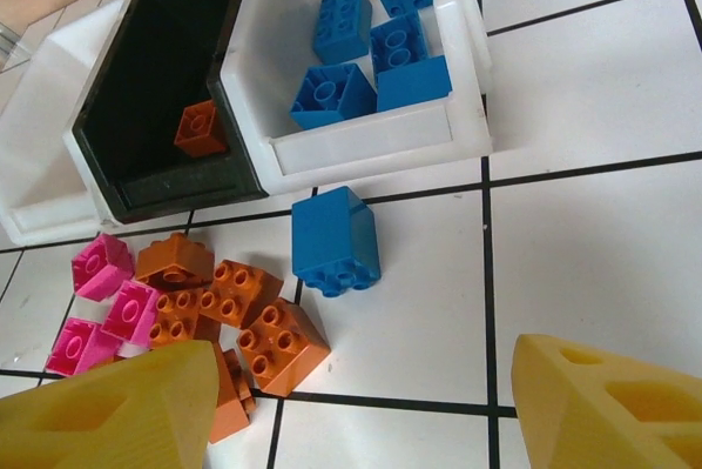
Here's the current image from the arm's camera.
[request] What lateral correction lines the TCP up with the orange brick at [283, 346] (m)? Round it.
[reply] left by 0.03
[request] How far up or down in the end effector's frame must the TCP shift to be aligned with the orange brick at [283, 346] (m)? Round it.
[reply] down by 0.08
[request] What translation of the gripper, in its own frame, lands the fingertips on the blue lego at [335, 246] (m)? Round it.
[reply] left by 0.01, then down by 0.04, then forward by 0.11
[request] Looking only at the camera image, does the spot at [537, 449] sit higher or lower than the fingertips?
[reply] Lower.
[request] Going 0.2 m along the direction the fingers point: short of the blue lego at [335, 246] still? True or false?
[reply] False.
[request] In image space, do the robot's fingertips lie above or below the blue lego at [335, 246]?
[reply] Below.
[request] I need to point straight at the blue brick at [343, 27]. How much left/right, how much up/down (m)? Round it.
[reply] left by 0.01, then up by 0.03
